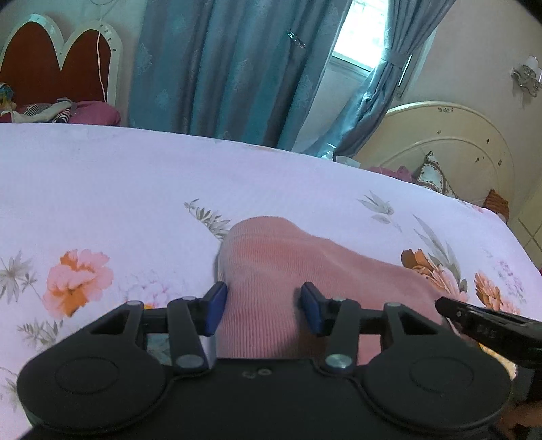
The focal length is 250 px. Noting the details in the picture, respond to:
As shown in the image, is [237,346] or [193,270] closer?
[237,346]

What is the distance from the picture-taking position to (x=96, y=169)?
23.5cm

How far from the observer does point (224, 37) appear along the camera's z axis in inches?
32.34

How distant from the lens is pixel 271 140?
3.661ft

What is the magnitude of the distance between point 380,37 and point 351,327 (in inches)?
51.53

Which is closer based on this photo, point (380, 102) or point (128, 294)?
point (128, 294)

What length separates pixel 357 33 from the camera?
2.795 ft

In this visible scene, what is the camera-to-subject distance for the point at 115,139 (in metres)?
0.292

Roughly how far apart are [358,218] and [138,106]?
1138 millimetres

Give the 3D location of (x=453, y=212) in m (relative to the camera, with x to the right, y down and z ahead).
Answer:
(0.402, -0.037, 0.428)

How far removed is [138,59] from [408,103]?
53.97 inches

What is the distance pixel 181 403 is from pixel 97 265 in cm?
15.9

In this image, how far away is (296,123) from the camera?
104.2 cm

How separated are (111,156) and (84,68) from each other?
113.9 centimetres

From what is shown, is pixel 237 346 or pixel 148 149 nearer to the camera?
pixel 237 346

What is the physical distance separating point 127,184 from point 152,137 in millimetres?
123

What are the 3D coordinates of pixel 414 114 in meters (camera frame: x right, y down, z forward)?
(0.783, -0.602, 1.054)

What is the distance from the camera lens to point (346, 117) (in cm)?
108.2

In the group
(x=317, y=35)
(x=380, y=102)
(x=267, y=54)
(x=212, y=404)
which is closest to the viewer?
(x=212, y=404)

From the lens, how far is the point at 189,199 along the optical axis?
0.796ft

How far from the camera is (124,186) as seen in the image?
22.9cm

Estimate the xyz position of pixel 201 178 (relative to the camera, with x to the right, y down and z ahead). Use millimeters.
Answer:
(-72, -57, 273)

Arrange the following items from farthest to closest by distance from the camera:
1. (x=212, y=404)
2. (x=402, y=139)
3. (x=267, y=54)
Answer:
(x=402, y=139) → (x=267, y=54) → (x=212, y=404)
